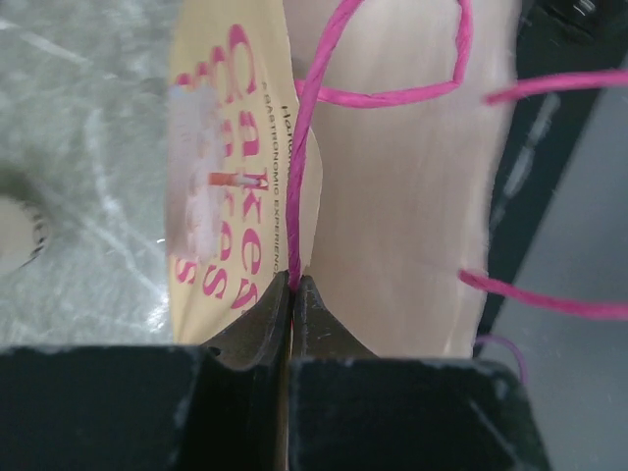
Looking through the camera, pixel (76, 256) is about 37.5 centimeters away.
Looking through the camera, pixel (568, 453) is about 46.0 centimeters away.
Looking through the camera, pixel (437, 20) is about 38.2 centimeters away.
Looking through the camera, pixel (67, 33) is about 35.5 centimeters away.
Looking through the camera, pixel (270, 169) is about 14.2 centimeters away.
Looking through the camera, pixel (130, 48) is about 36.2 centimeters away.
